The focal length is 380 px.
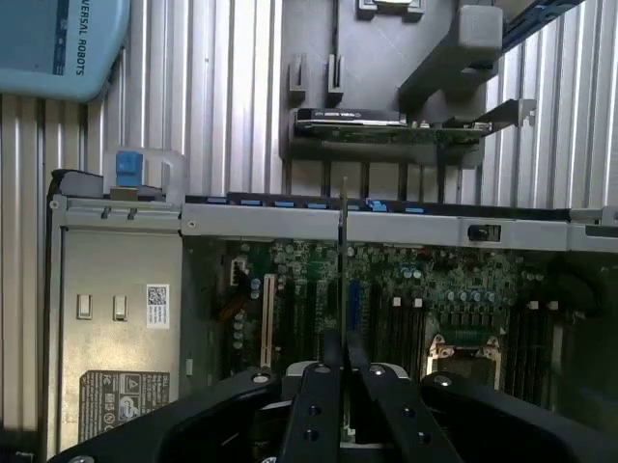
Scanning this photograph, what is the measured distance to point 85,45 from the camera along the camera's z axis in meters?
0.33

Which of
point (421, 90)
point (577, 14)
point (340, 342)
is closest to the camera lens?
point (340, 342)

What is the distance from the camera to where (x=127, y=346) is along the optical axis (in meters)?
0.21

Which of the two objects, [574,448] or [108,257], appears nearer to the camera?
[574,448]

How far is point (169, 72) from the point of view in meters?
0.37

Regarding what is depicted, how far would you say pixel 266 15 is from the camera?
37.2 centimetres

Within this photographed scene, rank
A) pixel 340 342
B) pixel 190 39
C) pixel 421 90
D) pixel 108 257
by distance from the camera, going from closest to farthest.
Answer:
pixel 340 342, pixel 108 257, pixel 421 90, pixel 190 39

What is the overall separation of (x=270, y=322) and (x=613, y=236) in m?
0.27

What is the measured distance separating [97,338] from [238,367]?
173mm

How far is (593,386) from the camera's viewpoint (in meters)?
0.34

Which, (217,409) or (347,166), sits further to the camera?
(347,166)

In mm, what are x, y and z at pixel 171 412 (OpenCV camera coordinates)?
(-31, 41, 87)

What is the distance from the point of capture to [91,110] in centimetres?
36.5

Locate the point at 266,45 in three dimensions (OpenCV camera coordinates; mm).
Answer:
(-42, -188, 373)

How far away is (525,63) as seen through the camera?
1.286ft

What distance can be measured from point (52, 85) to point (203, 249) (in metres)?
0.22

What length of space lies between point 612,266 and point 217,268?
1.098 feet

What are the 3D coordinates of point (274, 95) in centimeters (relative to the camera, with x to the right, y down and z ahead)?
(-3.3, -14.0, 37.5)

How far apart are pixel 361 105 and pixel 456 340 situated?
252 mm

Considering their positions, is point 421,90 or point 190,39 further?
point 190,39

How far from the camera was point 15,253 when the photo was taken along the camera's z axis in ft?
1.20

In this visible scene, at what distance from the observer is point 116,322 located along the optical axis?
0.21 m

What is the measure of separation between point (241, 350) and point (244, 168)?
17.8cm
